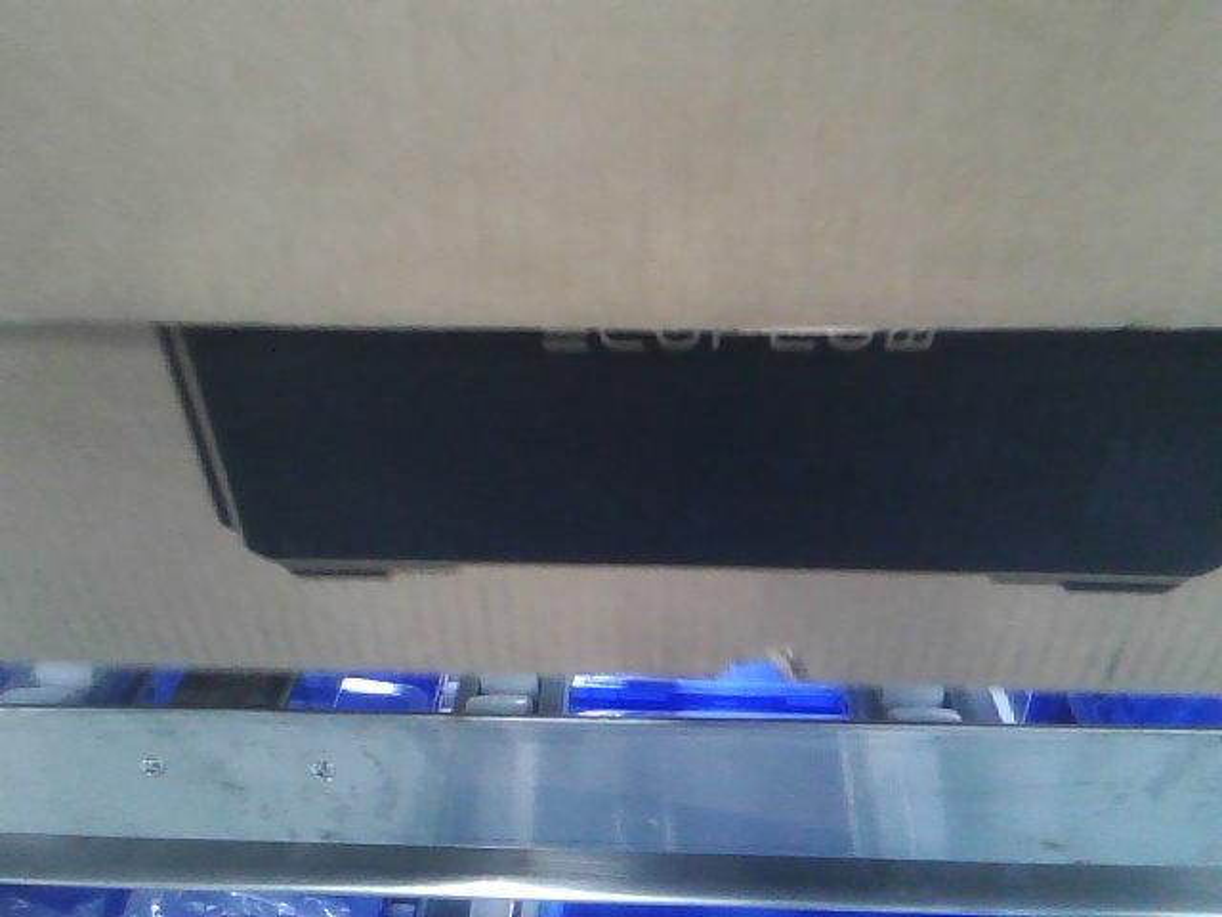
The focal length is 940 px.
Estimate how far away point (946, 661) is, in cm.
25.6
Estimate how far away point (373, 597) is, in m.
0.25
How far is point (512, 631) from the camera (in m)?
0.26
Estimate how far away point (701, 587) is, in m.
0.24
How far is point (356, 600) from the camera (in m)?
0.25
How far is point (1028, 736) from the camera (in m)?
0.29
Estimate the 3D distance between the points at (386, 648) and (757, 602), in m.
0.10
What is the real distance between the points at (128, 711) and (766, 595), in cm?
21.0
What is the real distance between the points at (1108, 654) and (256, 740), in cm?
25.7
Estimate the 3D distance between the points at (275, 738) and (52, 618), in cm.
8.0
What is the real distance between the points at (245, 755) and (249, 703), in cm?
2.2
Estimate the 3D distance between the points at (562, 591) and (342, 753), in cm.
11.7
